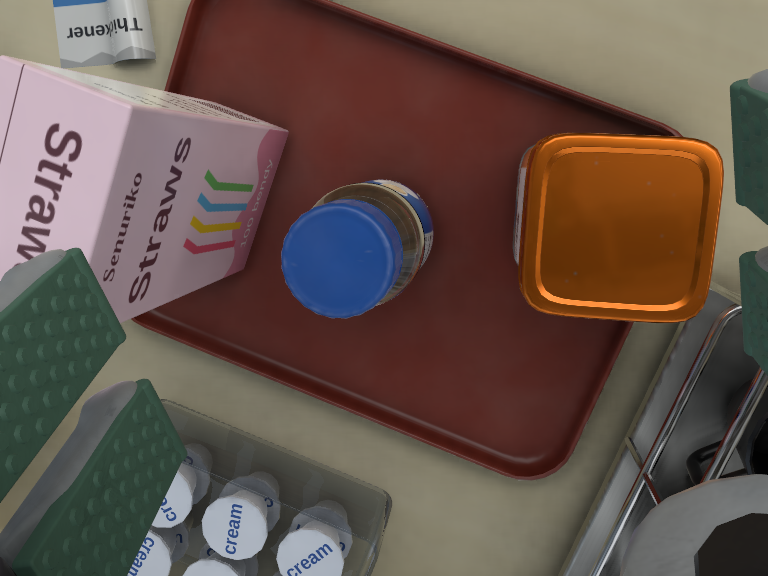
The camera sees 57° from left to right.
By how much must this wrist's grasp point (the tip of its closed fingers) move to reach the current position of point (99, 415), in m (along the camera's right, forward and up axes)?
(-0.059, 0.002, -0.022)

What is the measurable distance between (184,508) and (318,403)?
0.330ft

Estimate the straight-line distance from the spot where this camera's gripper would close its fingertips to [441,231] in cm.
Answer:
28.9

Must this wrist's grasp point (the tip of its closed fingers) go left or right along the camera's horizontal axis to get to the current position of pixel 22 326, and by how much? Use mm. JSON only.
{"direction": "left", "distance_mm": 62}

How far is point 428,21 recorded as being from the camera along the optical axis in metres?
0.398

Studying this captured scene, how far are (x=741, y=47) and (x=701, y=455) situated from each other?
22.1 cm

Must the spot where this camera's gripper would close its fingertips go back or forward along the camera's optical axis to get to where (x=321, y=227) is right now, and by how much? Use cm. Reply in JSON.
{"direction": "forward", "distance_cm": 15.5}

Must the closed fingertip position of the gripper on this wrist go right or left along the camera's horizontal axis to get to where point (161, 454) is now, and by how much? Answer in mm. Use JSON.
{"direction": "left", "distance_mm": 50}

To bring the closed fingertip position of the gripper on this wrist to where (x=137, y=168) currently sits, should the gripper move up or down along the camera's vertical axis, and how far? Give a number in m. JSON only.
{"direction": "up", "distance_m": 0.044}

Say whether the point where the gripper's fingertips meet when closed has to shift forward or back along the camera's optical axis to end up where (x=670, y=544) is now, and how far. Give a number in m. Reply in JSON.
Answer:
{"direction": "back", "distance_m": 0.090}

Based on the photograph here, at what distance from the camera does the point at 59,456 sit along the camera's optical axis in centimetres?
12.5

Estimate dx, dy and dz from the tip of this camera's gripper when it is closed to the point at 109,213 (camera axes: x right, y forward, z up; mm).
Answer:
(-101, 115, 28)

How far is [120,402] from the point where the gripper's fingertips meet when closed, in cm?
6.0

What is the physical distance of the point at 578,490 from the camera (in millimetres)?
434

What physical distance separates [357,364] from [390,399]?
3.0 centimetres

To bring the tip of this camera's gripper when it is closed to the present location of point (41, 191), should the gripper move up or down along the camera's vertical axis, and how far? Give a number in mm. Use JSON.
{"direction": "up", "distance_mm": 35}

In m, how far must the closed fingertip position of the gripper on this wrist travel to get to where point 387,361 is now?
0.308

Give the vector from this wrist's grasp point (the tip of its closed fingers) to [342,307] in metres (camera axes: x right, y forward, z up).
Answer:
(-0.023, 0.160, -0.006)

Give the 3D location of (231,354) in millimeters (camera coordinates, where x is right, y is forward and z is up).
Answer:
(-96, 439, -42)

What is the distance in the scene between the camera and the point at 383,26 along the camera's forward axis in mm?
386
